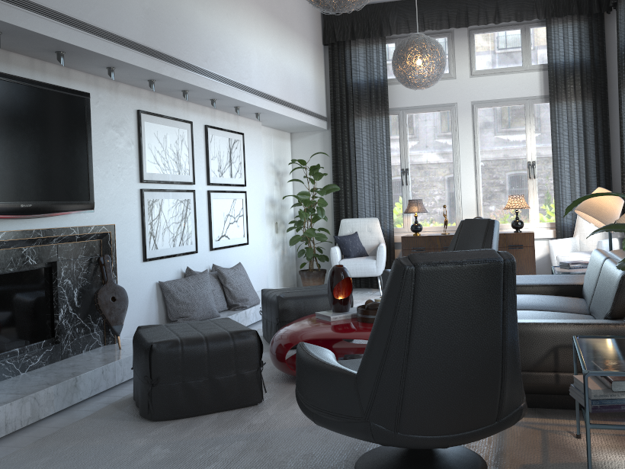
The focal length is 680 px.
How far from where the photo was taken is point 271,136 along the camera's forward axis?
25.0 feet

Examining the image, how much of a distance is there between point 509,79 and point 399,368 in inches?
238

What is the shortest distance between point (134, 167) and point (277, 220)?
9.97 ft

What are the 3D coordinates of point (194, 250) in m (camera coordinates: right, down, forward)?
(-0.96, 0.13, 5.59)

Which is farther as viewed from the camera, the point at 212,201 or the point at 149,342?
the point at 212,201

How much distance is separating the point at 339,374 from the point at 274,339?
1.64 meters

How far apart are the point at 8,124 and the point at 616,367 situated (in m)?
3.05

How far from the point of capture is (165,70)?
4483 millimetres

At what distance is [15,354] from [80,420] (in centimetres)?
66

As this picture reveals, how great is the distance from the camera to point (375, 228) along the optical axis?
766 cm

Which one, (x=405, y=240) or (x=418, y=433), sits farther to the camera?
(x=405, y=240)

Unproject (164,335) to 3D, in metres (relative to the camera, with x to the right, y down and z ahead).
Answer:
(-0.73, 0.50, 3.39)

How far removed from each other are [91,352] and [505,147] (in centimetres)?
507

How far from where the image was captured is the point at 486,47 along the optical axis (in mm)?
7447

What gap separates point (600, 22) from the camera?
6.95m

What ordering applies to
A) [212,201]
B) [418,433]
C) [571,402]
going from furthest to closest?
1. [212,201]
2. [571,402]
3. [418,433]

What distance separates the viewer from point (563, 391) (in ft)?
9.60

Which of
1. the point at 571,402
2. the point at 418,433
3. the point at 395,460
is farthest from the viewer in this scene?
the point at 571,402

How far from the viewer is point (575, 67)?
703cm

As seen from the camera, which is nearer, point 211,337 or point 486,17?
point 211,337

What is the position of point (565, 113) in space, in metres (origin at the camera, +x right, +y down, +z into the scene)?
(2.72, -1.30, 7.10)

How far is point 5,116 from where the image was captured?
3498 millimetres

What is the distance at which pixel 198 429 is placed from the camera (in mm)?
3092
